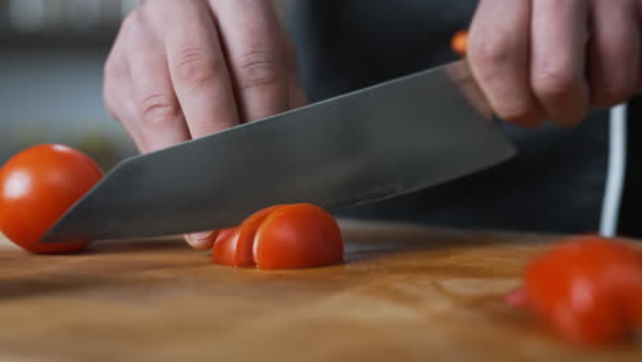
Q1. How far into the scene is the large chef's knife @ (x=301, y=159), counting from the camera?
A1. 49 cm

